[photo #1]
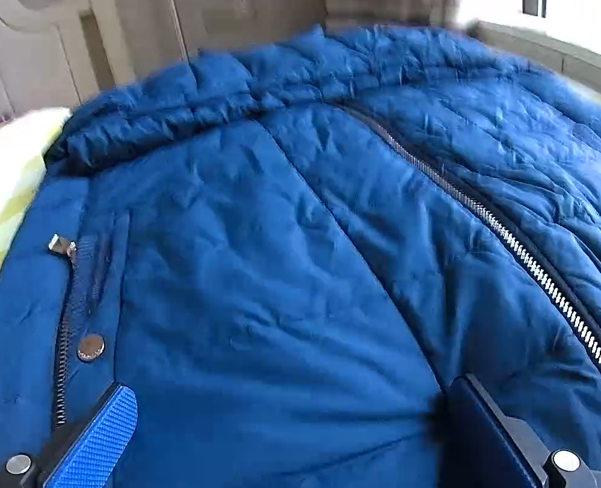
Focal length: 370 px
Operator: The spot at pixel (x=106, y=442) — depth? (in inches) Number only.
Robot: 3
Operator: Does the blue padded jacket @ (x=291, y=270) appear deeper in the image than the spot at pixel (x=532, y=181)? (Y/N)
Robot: N
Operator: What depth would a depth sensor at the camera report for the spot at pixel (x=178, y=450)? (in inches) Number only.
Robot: 4
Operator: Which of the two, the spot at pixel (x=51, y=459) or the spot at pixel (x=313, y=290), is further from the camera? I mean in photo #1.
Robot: spot at pixel (x=313, y=290)
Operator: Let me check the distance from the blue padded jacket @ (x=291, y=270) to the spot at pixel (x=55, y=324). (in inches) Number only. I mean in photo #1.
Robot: 4
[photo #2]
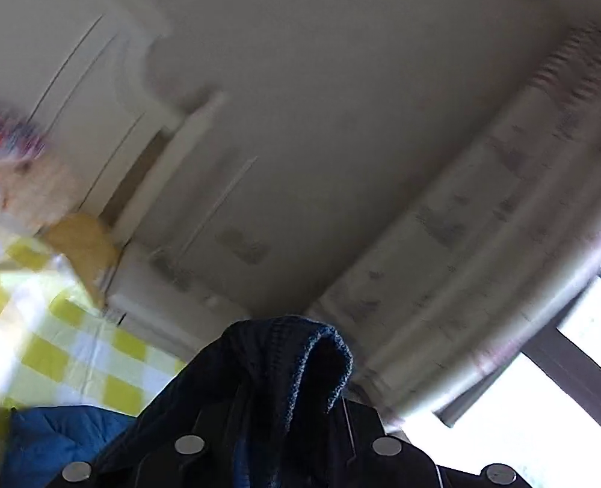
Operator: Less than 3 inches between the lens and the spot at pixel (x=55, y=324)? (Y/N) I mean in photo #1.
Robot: N
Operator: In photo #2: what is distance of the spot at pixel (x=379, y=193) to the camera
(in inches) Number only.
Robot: 53
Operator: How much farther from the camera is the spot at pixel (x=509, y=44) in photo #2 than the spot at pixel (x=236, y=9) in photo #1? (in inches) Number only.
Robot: 8
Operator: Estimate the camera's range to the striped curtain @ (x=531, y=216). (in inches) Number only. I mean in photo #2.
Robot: 34
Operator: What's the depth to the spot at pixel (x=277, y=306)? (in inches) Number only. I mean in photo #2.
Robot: 54
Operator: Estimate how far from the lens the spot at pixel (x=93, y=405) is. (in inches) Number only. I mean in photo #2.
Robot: 13
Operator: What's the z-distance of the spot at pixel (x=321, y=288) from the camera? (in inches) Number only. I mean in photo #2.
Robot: 55
